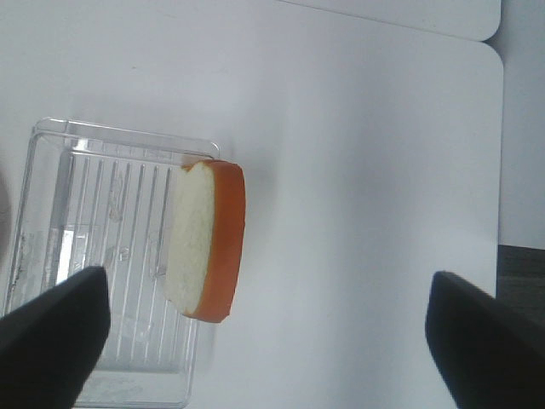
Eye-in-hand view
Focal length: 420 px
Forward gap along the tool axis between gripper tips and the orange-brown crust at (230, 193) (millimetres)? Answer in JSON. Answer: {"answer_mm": 124}
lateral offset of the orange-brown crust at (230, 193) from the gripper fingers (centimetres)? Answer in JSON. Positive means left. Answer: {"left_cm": 2.2}
